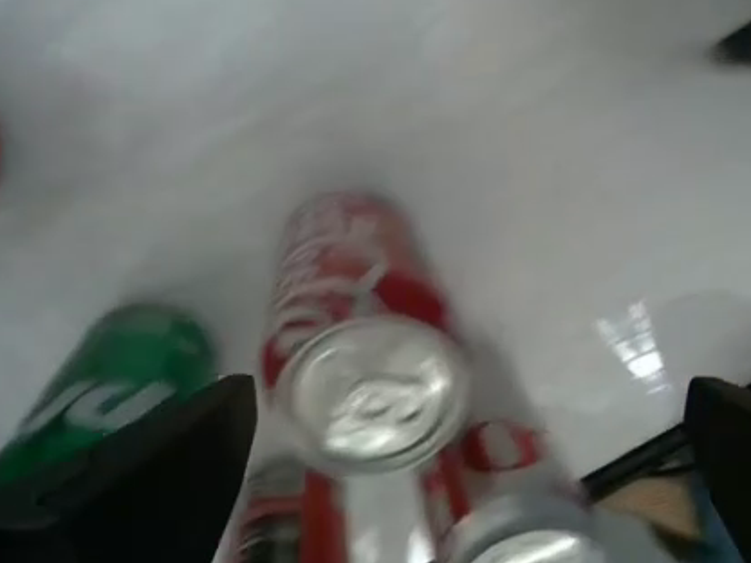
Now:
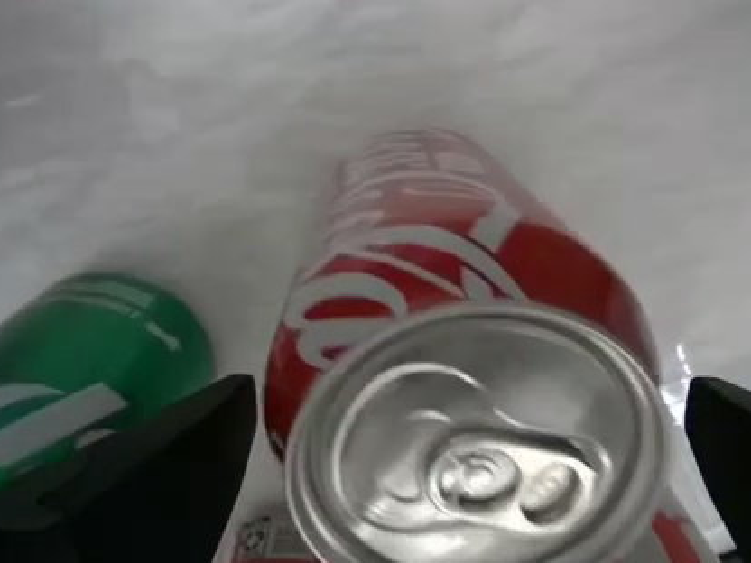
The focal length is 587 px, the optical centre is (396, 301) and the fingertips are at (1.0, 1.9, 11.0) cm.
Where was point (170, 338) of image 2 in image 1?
[192, 345]
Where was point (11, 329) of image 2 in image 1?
[89, 351]
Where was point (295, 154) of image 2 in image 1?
[262, 209]
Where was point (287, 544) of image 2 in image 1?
[285, 485]
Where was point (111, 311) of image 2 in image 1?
[148, 332]
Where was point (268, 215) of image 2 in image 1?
[245, 254]
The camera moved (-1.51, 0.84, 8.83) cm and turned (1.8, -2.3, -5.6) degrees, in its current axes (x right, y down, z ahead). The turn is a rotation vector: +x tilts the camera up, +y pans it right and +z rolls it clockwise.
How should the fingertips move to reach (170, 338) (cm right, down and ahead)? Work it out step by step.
Match in image 1: (192, 345)
Lens distortion: small
With the camera's turn undone = (192, 345) rotated by (-1.8, 2.3, 5.6) degrees = (213, 344)
Disparity in x = 213 - 170 = 43 px
Pixels from centre = 213 - 396 = -183 px
Depth = (focal length * move right - pixels from centre * move ahead) / disparity = (587 * (-1.51) - (-183) * 8.83) / 43 = (-886.37 - (-1615.89)) / 43 = 729.52 / 43 = 17.0 cm
Right of the camera = (x - centre x) * depth / focal length = (170 - 396) * 17.0 / 587 = -6.5 cm
Down from the camera = (y - centre y) * depth / focal length = (338 - 301) * 17.0 / 587 = 1.1 cm
From the fingertips = (right, down, depth) - fingertips = (-6.5, 1.1, 17.0) - (1.0, 1.9, 11.0) = (-7.5, -0.8, 6.0) cm
Is that point where the fingertips would close? no
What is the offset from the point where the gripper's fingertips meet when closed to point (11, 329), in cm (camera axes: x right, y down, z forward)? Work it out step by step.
Match in image 1: (89, 351)
Lens distortion: small
With the camera's turn undone = (89, 351) rotated by (-1.8, 2.3, 5.6) degrees = (113, 340)
Disparity in x = 113 - 11 = 102 px
Pixels from centre = 113 - 396 = -283 px
Depth = (focal length * move right - pixels from centre * move ahead) / disparity = (587 * (-1.51) - (-283) * 8.83) / 102 = (-886.37 - (-2498.89)) / 102 = 1612.52 / 102 = 15.8 cm
Right of the camera = (x - centre x) * depth / focal length = (11 - 396) * 15.8 / 587 = -10.4 cm
Down from the camera = (y - centre y) * depth / focal length = (329 - 301) * 15.8 / 587 = 0.8 cm
From the fingertips = (right, down, depth) - fingertips = (-10.4, 0.8, 15.8) - (1.0, 1.9, 11.0) = (-11.4, -1.1, 4.8) cm
Is that point where the fingertips would close? no
